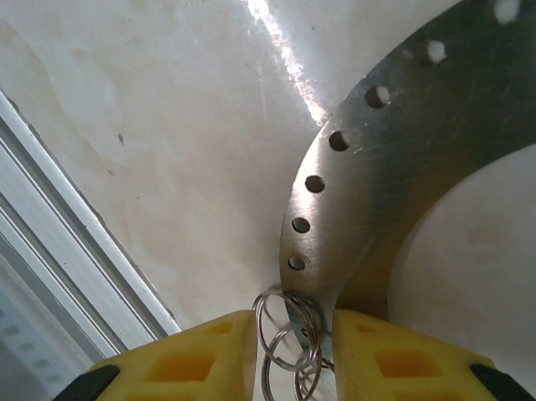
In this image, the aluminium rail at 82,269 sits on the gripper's left.
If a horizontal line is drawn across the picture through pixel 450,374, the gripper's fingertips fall above it.
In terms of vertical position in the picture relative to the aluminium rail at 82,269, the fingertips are further down.
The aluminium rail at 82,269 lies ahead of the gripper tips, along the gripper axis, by 0.040 m.
